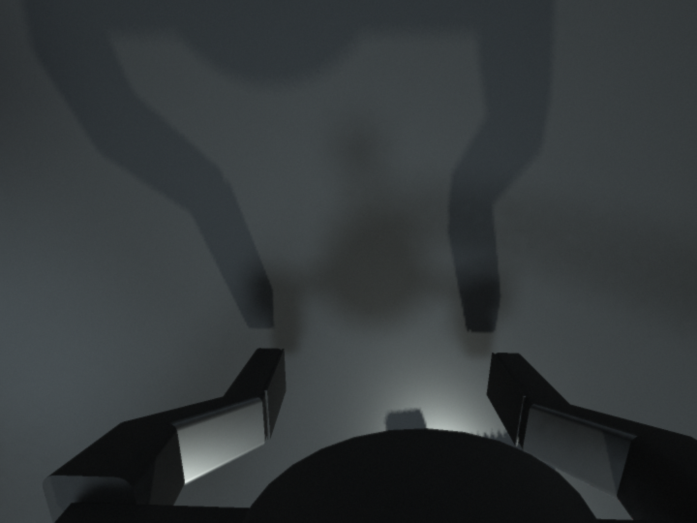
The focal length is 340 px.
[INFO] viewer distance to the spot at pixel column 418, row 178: 104 mm
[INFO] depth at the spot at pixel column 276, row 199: 107 mm
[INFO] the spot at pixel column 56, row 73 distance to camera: 99 mm
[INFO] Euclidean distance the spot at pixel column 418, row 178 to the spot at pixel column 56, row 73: 109 mm
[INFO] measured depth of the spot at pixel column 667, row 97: 96 mm
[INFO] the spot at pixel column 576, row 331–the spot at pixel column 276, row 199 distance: 111 mm
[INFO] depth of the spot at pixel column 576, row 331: 118 mm
